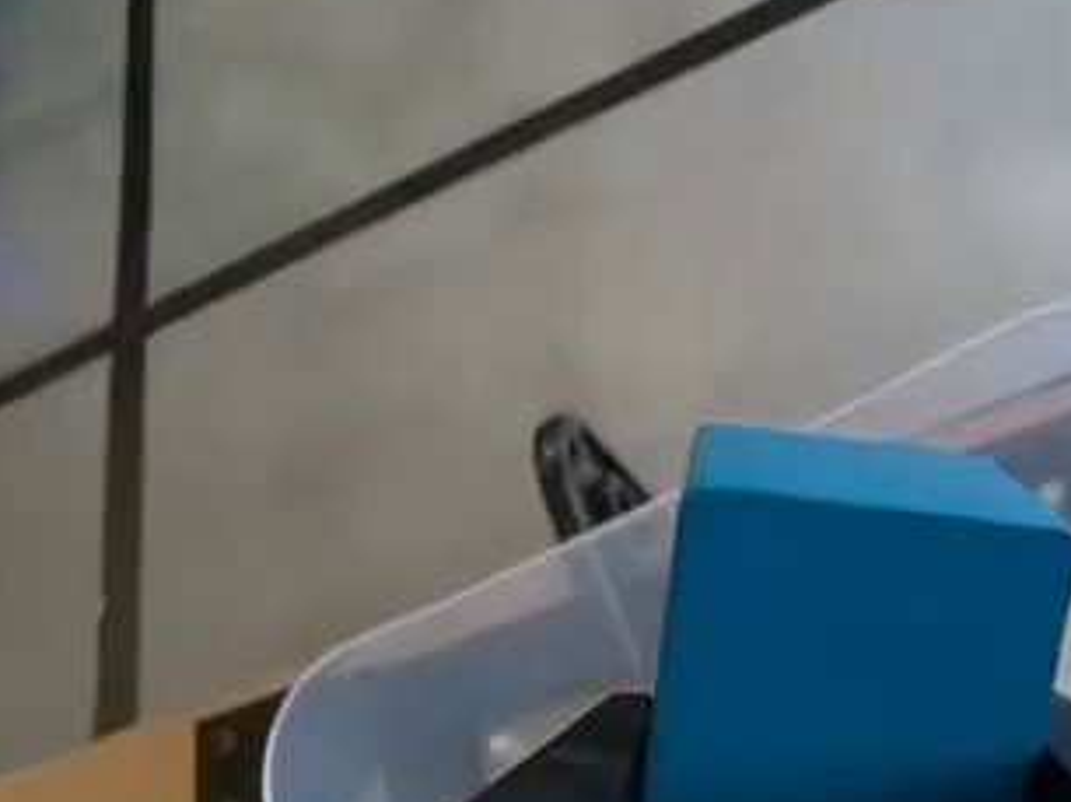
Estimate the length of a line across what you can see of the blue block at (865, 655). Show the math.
Physical size: about 2.9 cm
Opposite edges: (666, 629), (1051, 680)
Size in the image = sqrt((1051 - 666)^2 + (680 - 629)^2) = 388 px
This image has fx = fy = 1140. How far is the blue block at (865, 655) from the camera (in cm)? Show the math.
Distance from the camera = focal length * physical size / size in the image = 1140 * 2.9 / 388 = 8.5 cm
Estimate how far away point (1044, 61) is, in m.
1.366
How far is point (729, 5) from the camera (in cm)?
160.7
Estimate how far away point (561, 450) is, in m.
0.299
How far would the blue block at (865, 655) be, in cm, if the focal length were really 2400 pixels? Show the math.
Distance from the camera = focal length * physical size / size in the image = 2400 * 2.9 / 388 = 17.9 cm
